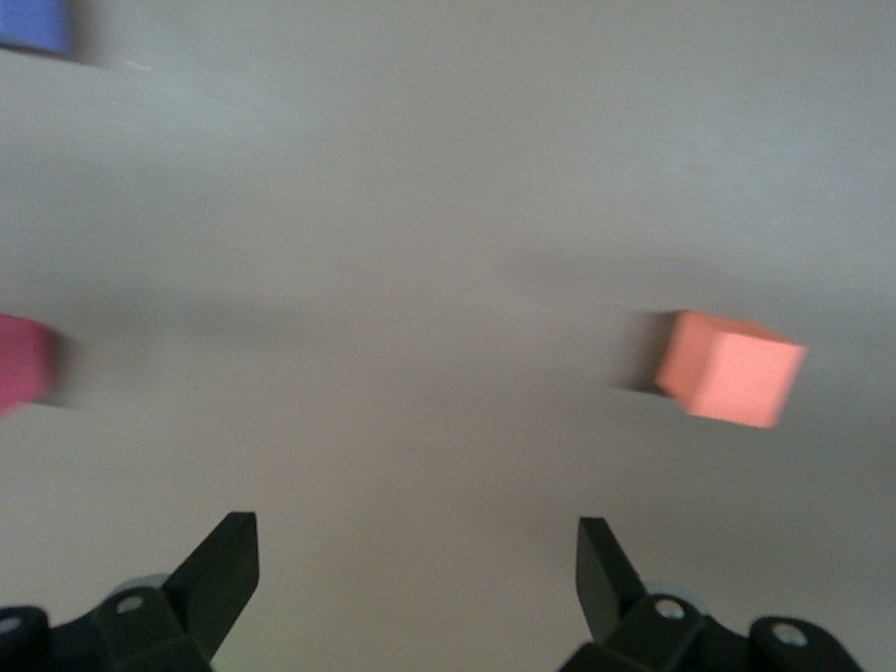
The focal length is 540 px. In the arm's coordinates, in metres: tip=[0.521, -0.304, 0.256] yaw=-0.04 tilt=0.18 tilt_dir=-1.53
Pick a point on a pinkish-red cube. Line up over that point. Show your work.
Pinkish-red cube: at (25, 342)
Going straight down, the gripper lands at: (433, 334)
Error right in the image ≈ -0.303 m
Error up in the image ≈ 0.006 m
Image right, in the arm's axes = (cos(yaw), sin(yaw)) = (cos(-0.04), sin(-0.04)) = (0.999, -0.040)
Image up, in the arm's axes = (-sin(yaw), cos(yaw)) = (0.040, 0.999)
Move = error right · image right + error up · image up = -0.303 · (0.999, -0.040) + 0.006 · (0.040, 0.999) = (-0.302, 0.018) m
New position = tip + move = (0.521, -0.304) + (-0.302, 0.018) = (0.219, -0.286) m
Length of the move = √((-0.302)² + 0.018²) = 0.303 m
Already lined up (within 0.02 m)? 0.303 ≥ 0.02, so no
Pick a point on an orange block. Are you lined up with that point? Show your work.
Orange block: at (730, 370)
Going straight down, the gripper lands at: (433, 334)
Error right in the image ≈ 0.201 m
Error up in the image ≈ -0.014 m
Image right, in the arm's axes = (cos(yaw), sin(yaw)) = (cos(-0.04), sin(-0.04)) = (0.999, -0.040)
Image up, in the arm's axes = (-sin(yaw), cos(yaw)) = (0.040, 0.999)
Move = error right · image right + error up · image up = 0.201 · (0.999, -0.040) + (-0.014) · (0.040, 0.999) = (0.200, -0.022) m
New position = tip + move = (0.521, -0.304) + (0.200, -0.022) = (0.721, -0.326) m
Length of the move = √(0.200² + (-0.022)²) = 0.201 m
Lined up (within 0.02 m)? 0.201 ≥ 0.02, so no
